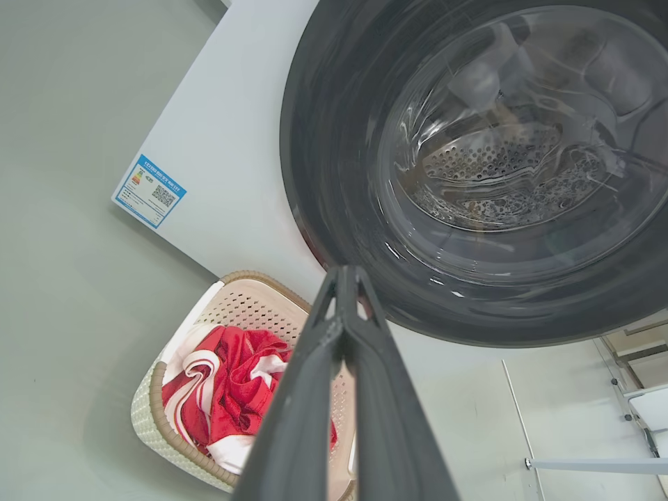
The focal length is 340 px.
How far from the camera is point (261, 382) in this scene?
17.03 inches

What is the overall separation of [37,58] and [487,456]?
141.4 centimetres

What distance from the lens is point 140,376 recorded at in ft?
1.421

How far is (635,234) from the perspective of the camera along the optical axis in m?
0.353

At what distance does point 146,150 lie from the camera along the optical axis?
16.60 inches

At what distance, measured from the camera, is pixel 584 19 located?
0.260 metres

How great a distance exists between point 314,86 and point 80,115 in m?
0.444

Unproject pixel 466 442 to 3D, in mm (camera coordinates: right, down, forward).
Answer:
(392, 567, 963)

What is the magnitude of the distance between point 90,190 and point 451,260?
20.57 inches

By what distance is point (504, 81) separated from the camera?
0.323 meters

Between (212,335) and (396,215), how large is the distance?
0.292 meters

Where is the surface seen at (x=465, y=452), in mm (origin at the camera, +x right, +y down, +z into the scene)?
(378, 584, 937)

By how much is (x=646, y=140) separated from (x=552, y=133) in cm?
8.0

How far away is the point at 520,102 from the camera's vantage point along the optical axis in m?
0.334

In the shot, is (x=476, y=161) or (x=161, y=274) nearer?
(x=476, y=161)

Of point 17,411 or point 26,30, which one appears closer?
point 17,411

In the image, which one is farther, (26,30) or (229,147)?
(26,30)

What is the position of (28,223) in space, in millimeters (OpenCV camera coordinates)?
(-382, -35, 419)

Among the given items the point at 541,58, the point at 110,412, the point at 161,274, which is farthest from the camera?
the point at 161,274

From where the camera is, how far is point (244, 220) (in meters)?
0.457

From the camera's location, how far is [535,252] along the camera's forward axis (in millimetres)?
424

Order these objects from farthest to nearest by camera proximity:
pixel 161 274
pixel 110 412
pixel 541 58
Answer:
pixel 161 274 > pixel 110 412 > pixel 541 58

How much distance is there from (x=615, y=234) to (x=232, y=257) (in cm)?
48.6
